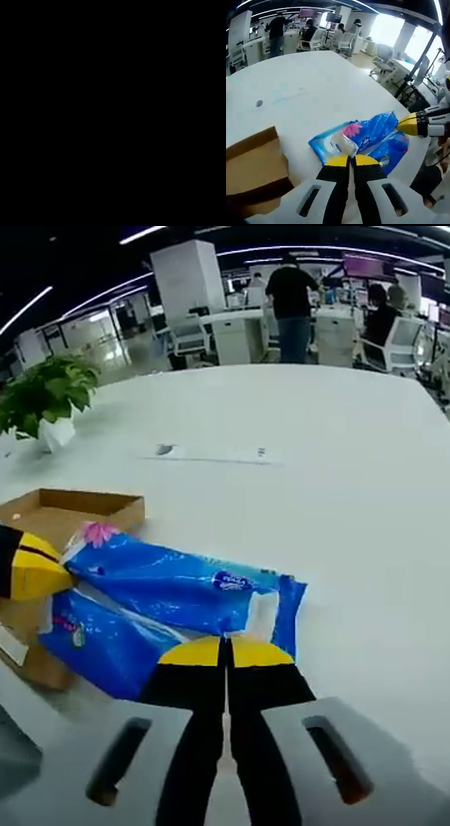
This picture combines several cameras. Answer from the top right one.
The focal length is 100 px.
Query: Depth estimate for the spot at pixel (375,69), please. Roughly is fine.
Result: About 2.52 metres.
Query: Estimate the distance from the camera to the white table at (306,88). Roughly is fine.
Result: About 0.44 metres.
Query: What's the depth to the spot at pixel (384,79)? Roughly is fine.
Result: About 2.28 metres.
